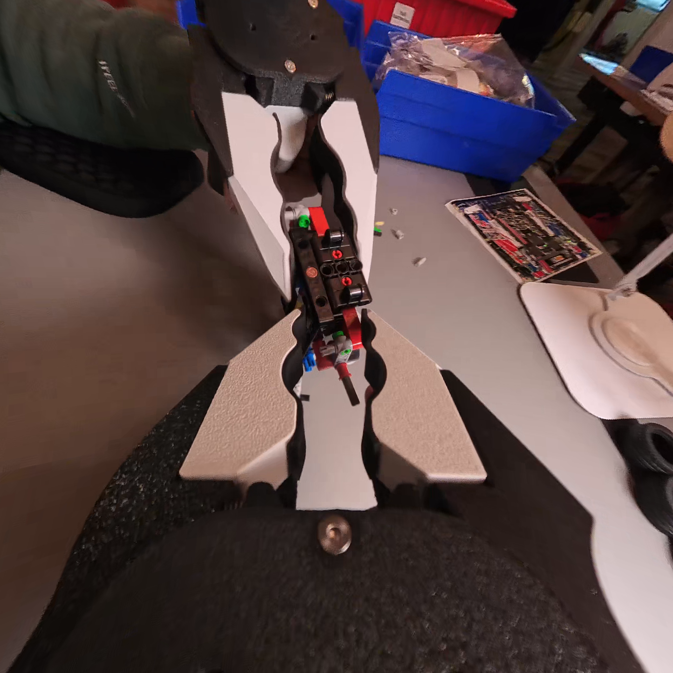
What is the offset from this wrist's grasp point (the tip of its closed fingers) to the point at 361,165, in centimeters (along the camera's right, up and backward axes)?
(1.4, 8.0, -0.4)

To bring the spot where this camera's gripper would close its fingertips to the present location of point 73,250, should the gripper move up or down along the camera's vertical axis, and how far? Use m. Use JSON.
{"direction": "up", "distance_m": 0.059}

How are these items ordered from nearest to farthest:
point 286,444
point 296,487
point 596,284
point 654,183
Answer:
point 286,444, point 296,487, point 596,284, point 654,183

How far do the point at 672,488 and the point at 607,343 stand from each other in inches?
5.96

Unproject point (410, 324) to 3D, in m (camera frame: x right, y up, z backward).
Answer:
(0.074, 0.012, -0.281)

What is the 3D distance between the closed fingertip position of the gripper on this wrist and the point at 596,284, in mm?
430

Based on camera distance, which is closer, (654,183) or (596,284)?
(596,284)

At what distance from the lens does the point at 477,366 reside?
0.893 ft

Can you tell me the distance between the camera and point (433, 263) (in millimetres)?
336

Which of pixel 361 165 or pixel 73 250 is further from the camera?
pixel 73 250

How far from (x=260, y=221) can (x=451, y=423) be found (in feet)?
0.403

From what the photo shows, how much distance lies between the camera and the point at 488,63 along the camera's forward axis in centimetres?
44.3

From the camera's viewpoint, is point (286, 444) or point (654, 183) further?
point (654, 183)

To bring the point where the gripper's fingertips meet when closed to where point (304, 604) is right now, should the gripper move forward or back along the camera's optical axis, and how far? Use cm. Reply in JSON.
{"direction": "back", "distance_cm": 11.1}

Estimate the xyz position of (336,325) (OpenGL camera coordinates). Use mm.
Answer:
(0, 6, -141)

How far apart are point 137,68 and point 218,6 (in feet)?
0.465

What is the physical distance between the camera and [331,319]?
0.135 meters

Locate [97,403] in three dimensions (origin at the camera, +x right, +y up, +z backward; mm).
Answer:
(-160, -45, -189)

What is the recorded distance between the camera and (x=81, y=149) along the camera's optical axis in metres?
0.279

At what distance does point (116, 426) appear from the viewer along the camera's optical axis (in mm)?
185

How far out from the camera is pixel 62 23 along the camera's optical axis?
217mm

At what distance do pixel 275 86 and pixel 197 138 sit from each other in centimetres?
14.5

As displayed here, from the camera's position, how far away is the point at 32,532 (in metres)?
0.152

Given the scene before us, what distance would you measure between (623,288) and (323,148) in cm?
40.9

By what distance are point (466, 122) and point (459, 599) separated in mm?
515

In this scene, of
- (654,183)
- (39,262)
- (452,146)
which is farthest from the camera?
(654,183)

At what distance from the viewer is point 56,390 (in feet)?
0.617
